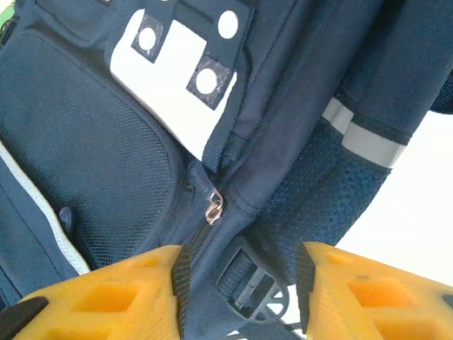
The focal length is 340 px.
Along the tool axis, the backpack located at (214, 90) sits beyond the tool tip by 0.110 meters.
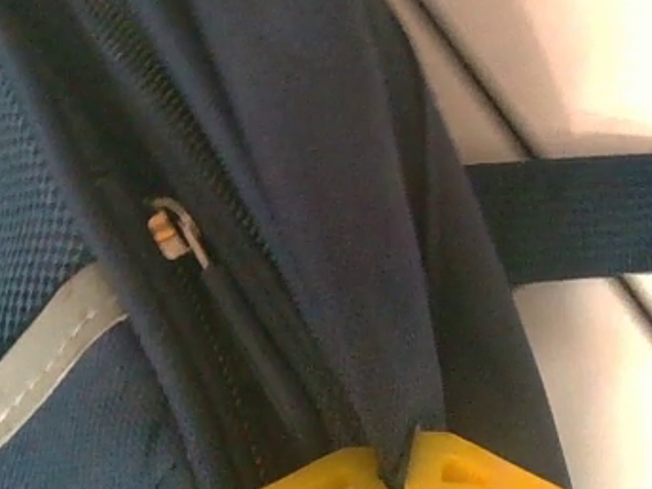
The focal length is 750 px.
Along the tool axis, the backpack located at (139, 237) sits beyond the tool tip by 0.046 meters.
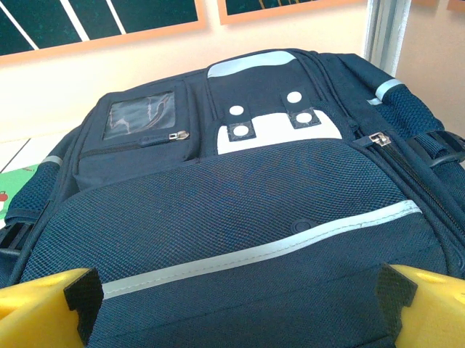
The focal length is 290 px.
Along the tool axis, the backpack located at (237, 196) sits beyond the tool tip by 0.090 meters.
